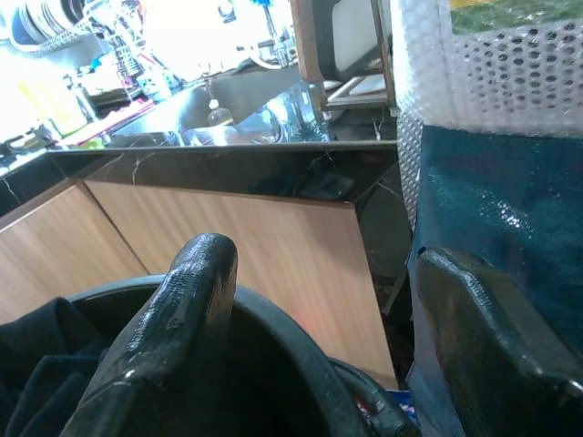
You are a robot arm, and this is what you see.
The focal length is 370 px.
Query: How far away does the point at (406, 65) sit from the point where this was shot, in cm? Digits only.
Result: 25.4
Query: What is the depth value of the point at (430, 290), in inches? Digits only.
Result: 3.7
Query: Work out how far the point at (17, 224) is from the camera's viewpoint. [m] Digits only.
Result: 1.081
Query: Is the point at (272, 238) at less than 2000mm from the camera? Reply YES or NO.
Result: YES
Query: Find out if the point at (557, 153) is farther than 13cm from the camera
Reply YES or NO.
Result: YES
